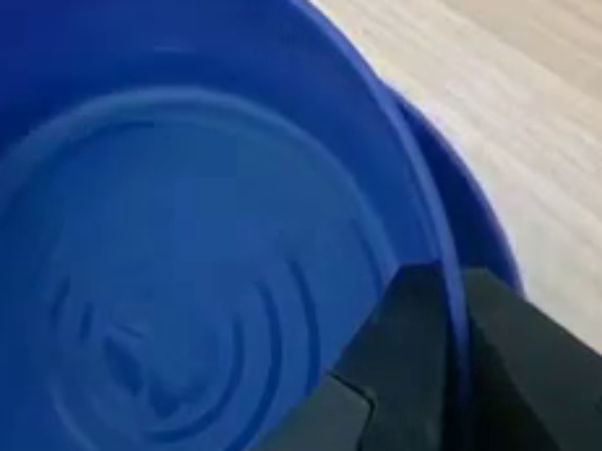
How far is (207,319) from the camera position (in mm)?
147

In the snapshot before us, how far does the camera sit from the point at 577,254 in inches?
7.15

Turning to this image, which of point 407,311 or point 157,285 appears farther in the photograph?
point 157,285

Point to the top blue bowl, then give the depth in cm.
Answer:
(50, 303), 15.5 cm

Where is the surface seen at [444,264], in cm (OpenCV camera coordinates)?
(1.7, 0.4, 9.7)

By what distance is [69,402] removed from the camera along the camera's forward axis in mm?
154

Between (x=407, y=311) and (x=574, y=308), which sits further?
(x=574, y=308)

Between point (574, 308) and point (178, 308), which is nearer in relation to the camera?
point (178, 308)

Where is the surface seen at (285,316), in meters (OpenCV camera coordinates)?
(-0.002, 0.015, 0.143)

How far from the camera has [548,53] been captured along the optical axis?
188 millimetres

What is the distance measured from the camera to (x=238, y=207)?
14.5 centimetres

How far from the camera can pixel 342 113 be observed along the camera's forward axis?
129 mm

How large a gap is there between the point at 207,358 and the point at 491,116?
8.6 centimetres

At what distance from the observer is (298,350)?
142mm

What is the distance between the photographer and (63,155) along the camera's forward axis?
0.504ft

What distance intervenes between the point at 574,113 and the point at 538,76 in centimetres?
1.2

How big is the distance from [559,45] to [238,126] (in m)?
0.086

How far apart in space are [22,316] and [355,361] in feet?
0.311
